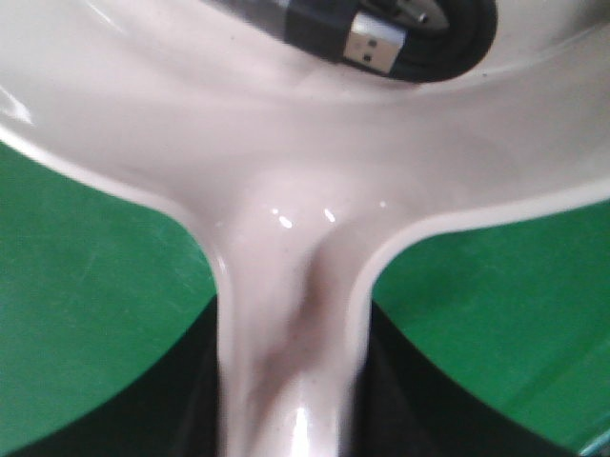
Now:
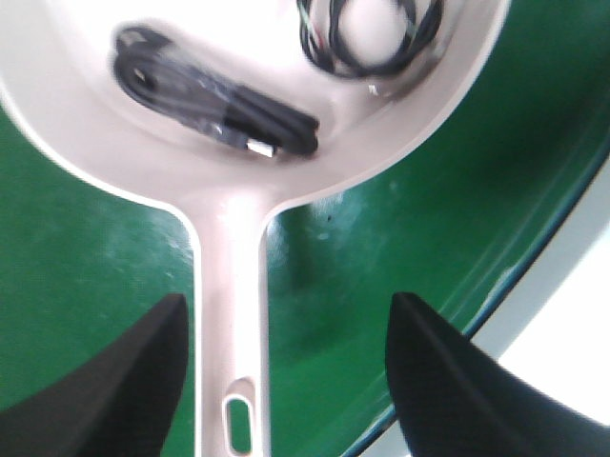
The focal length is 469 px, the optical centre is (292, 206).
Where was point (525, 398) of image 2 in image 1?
on the gripper
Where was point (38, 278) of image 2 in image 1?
[97, 302]
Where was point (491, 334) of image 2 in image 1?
out of view
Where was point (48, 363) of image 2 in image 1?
hidden
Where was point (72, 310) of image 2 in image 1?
[149, 335]
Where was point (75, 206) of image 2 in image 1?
[121, 206]
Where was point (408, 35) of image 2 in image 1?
out of view
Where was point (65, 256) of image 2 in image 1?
[124, 272]
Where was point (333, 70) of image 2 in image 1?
out of view
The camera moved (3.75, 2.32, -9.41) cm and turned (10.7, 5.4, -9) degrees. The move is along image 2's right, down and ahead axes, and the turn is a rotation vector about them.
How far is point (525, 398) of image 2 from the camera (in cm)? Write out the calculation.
Same point in image 1: it moves with the camera, so can't triangulate
Estimated depth ≈ 7.5 cm
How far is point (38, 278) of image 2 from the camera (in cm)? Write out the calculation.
Same point in image 1: (97, 302)
Lens distortion: small
Corrected for the turn = (97, 302) rotated by (-10.7, -5.4, 9) degrees = (9, 365)
Shift in y = 365 - 278 = 87 px
Pixels from centre = 365 - 206 = 159 px
Depth = (focal length * move down - pixels from centre * move ahead) / shift = (469 * 2.32 - 159 * (-9.41)) / 87 = (1088.08 - (-1496.19)) / 87 = 2584.27 / 87 = 29.7 cm
